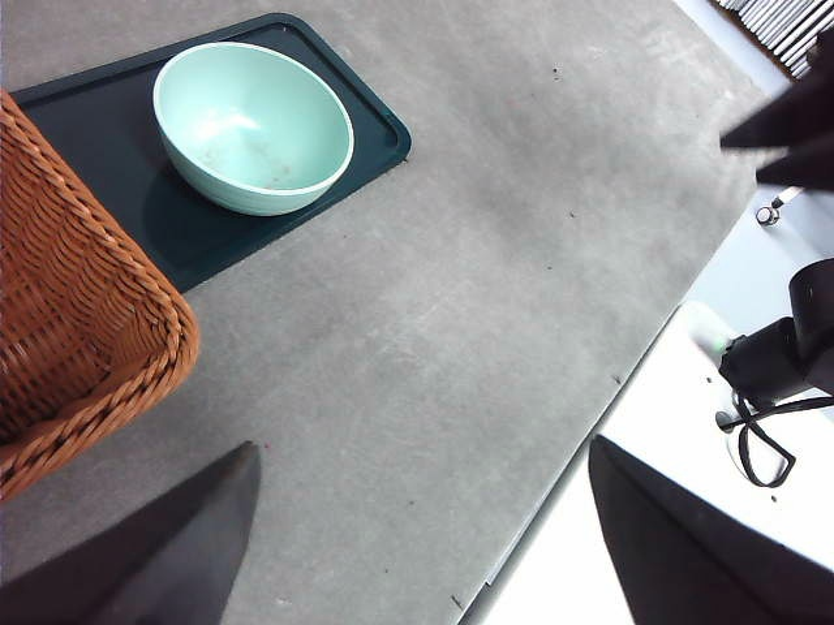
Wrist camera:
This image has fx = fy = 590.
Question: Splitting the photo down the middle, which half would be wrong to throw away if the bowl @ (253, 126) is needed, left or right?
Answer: Left

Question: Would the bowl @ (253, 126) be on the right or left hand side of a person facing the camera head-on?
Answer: Right

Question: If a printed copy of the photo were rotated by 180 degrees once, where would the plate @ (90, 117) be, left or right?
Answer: Right

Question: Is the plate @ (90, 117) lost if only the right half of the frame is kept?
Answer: Yes

